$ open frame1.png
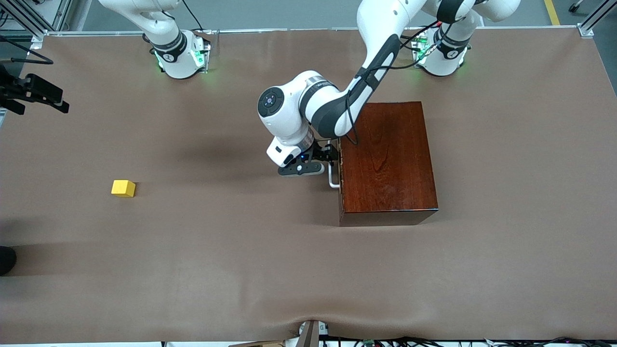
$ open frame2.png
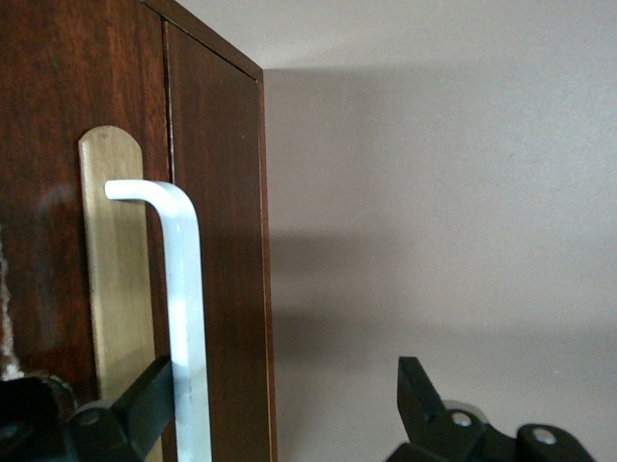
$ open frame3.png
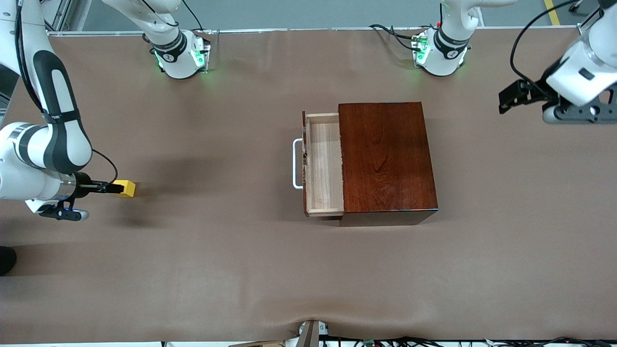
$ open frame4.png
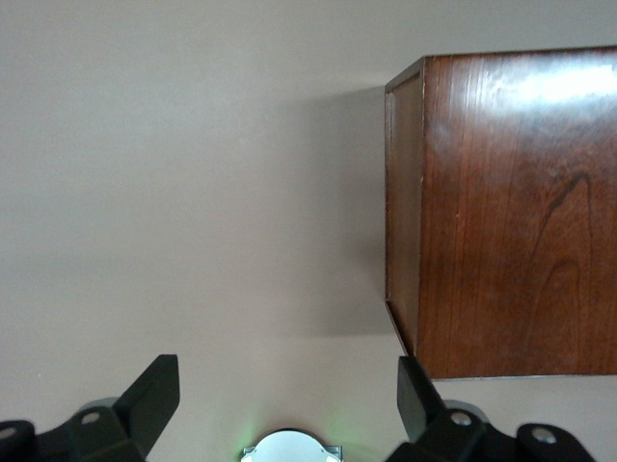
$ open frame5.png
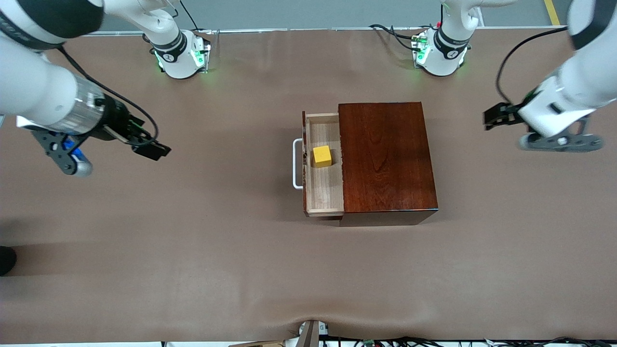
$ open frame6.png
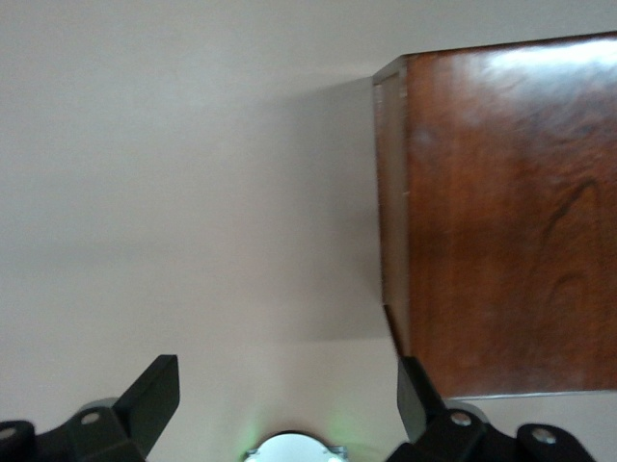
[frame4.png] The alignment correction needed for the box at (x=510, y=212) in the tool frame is 210 mm to the right and 67 mm up.
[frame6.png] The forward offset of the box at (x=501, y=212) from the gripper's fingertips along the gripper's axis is 174 mm.
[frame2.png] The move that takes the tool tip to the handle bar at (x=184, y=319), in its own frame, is 36 mm to the left, 34 mm up and 26 mm back.
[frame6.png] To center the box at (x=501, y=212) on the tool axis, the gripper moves 180 mm to the right and 68 mm up.
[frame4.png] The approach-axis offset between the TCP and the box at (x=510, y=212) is 216 mm.
